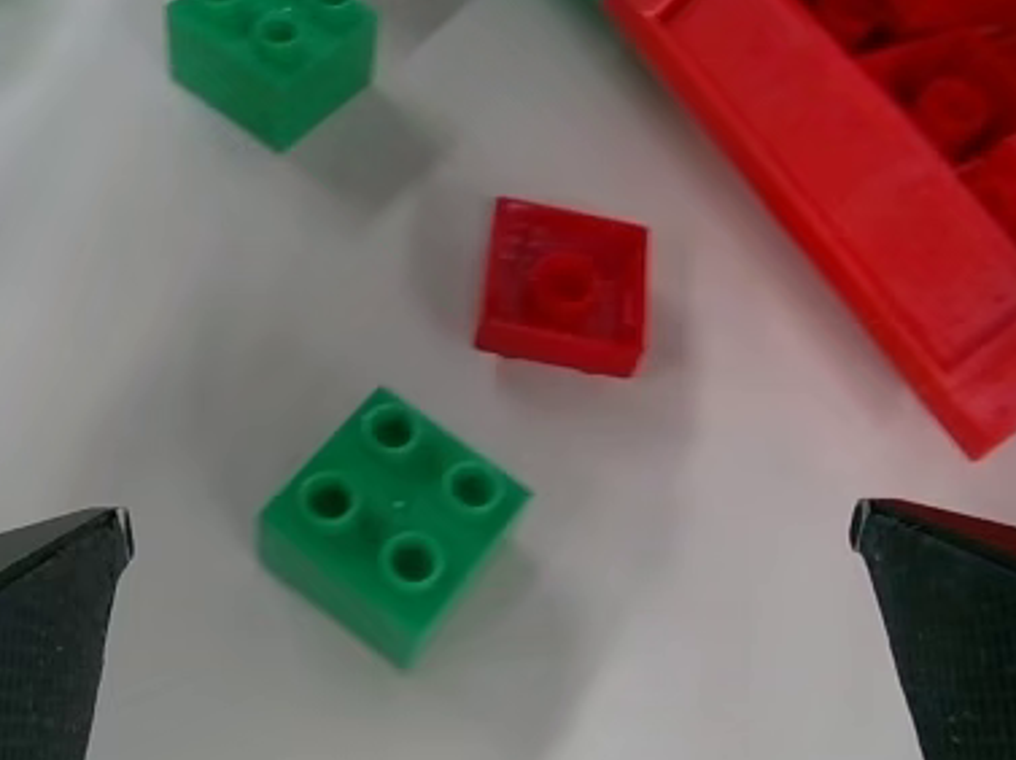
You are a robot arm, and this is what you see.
Sliding the red block seen at (567, 270) over to the green square block seen at (384, 532) would move it in the image in this vertical direction: down.
Moving the red block seen at (567, 270) over to the green square block seen at (384, 532) requires a horizontal shift in the frame to the left.
